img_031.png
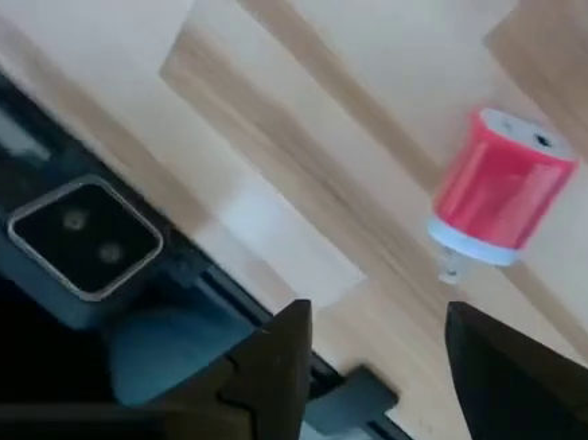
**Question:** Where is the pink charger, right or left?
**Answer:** right

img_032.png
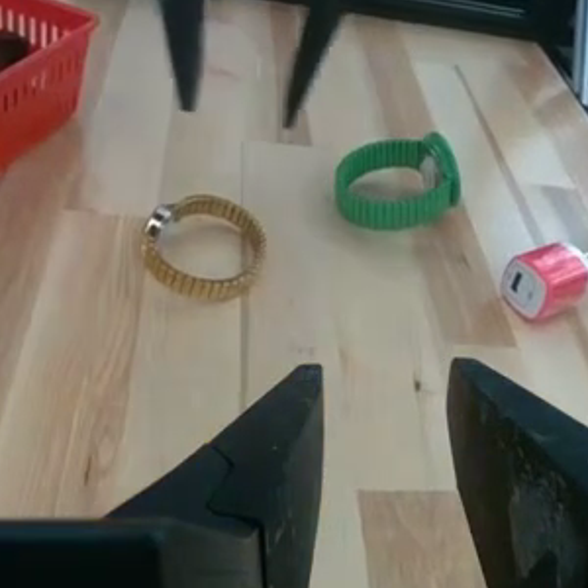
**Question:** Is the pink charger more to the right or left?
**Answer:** right

